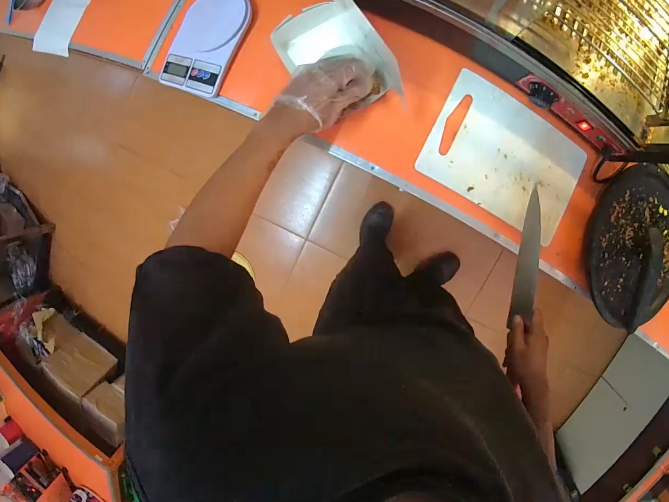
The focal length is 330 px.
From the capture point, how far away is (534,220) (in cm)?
47.1

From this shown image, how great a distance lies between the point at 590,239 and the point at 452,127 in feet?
1.140

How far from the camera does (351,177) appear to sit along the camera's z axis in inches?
54.09

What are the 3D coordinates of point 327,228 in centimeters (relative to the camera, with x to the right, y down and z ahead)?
(-3.2, -9.6, 143.4)

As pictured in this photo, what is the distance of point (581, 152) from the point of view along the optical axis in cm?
47.5

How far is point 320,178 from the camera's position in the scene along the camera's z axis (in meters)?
1.389

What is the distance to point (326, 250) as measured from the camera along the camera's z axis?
145.4 centimetres

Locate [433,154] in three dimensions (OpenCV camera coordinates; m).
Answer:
(0.163, -0.159, 0.514)

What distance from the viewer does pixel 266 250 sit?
4.873 feet

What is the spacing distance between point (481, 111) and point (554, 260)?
31.4 cm

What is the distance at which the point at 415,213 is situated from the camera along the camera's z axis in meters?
1.352

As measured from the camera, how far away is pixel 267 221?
1454 mm

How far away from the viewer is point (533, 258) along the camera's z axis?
0.471 meters

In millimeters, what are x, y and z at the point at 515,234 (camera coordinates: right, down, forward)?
(326, -28, 530)
